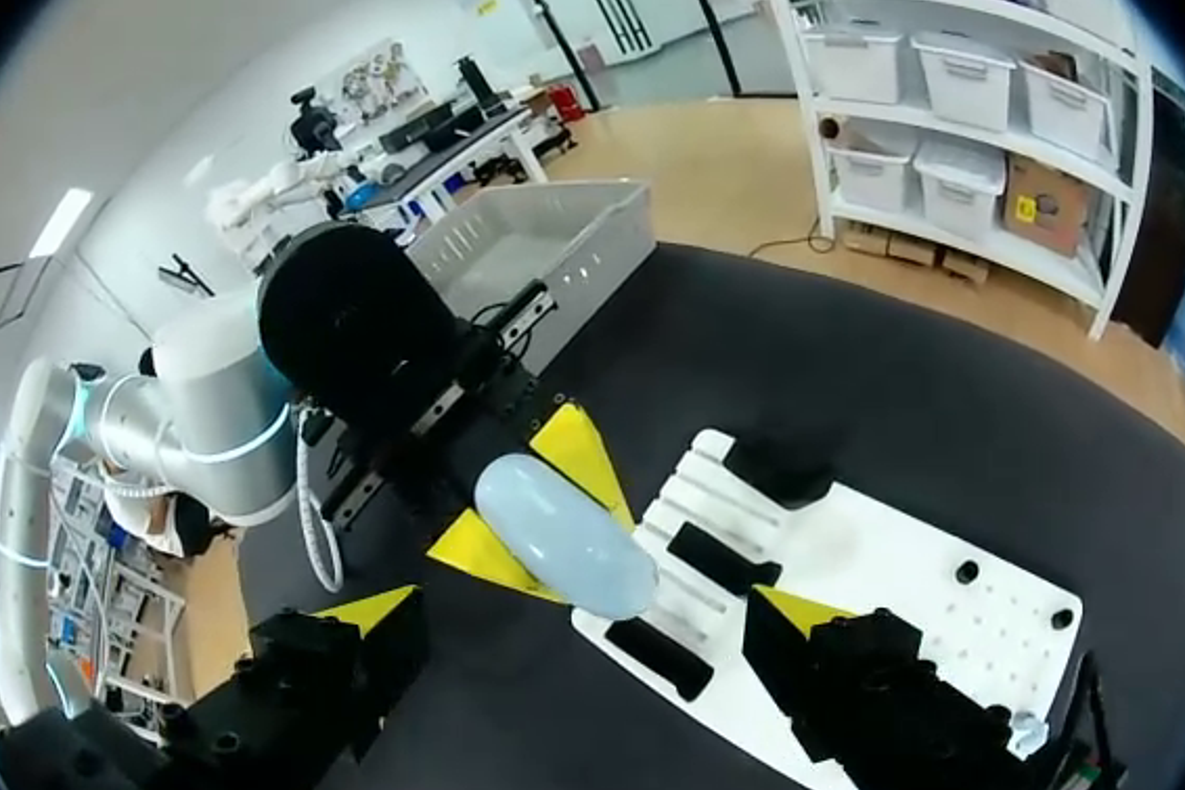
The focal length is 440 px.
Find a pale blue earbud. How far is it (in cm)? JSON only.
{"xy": [549, 524], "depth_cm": 10.2}
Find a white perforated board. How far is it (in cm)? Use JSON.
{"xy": [857, 556], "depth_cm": 21.1}
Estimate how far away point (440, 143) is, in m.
1.545
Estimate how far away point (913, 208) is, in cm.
109.1
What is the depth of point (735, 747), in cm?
18.5
